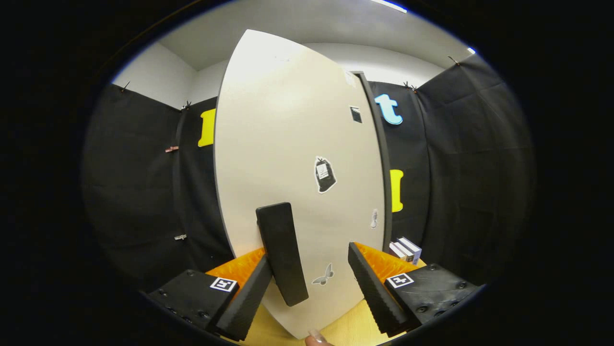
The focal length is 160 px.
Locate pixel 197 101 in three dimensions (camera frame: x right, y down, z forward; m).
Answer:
(-0.842, -0.660, 0.794)

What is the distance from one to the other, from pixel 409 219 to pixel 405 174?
0.33 metres

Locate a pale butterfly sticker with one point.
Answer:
(323,276)

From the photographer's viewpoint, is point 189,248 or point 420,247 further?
point 420,247

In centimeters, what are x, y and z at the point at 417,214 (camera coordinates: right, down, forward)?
(68.8, 25.9, 83.2)

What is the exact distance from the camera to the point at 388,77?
83.5 cm

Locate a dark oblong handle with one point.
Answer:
(282, 253)

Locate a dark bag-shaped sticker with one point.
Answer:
[324, 174]

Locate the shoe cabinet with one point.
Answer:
(292, 144)

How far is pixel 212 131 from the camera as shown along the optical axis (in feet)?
2.46

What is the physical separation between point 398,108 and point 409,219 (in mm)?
830

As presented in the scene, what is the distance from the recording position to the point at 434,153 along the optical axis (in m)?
0.77

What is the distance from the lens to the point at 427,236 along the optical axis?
0.80m

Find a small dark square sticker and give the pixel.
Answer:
[356, 114]

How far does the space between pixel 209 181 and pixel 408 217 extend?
48.20 inches

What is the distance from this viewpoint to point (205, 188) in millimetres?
743

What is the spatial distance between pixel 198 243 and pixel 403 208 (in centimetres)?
129.9

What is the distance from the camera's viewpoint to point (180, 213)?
68.3 cm

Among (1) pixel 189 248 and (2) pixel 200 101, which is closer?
(1) pixel 189 248

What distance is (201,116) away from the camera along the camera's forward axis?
2.443ft

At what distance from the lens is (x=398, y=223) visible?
84.3 centimetres

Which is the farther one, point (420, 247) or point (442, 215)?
point (420, 247)
